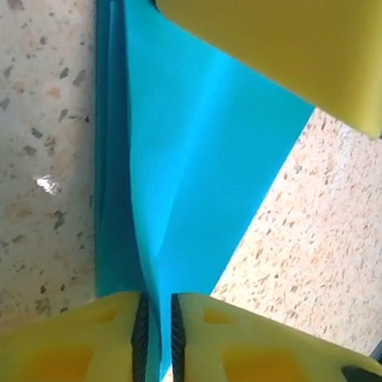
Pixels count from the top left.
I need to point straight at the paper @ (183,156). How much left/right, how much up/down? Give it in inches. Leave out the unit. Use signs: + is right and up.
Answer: +0.2, +0.9
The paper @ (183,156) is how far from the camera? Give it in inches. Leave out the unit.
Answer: 4.1
